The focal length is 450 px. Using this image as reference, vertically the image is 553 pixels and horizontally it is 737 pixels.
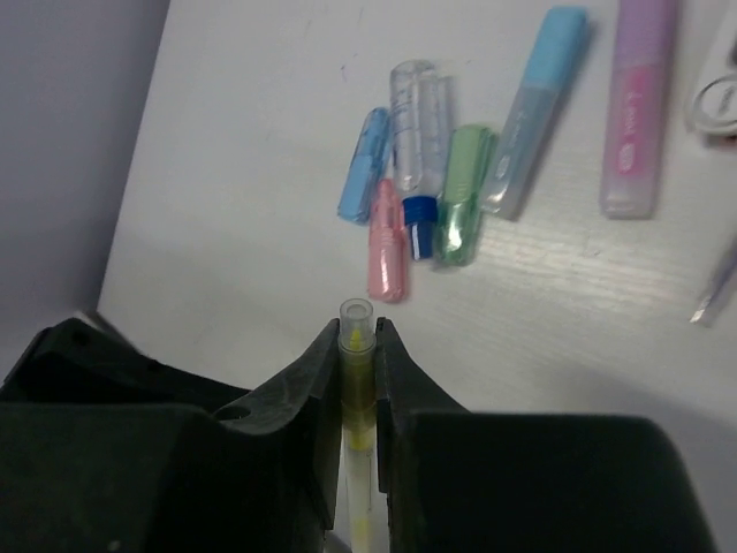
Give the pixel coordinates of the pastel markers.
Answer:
(466,207)

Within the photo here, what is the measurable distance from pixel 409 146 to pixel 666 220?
5.77 inches

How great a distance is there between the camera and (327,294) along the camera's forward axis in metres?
0.350

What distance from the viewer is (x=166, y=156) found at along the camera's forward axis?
21.49 inches

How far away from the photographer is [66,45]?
1.840 feet

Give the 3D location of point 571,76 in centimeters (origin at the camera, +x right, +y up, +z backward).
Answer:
(10.8, 11.0, -25.0)

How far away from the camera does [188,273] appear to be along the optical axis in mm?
482

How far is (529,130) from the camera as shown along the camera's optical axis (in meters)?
0.249

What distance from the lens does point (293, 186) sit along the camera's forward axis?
39.0 cm

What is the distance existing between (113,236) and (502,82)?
57.5cm

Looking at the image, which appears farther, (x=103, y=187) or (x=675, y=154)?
(x=103, y=187)

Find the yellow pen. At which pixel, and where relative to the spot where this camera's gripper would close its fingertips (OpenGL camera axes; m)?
(356, 326), offset (0.000, 0.004, 0.025)

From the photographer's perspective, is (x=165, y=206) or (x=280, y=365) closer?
(x=280, y=365)

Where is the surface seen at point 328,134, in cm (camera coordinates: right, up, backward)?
(-4.1, 11.4, -36.9)

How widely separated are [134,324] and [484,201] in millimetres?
472

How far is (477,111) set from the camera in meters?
0.286

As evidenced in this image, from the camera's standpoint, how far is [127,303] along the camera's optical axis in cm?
56.7

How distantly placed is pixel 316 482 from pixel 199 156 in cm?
50.0

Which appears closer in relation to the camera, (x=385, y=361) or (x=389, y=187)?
(x=385, y=361)
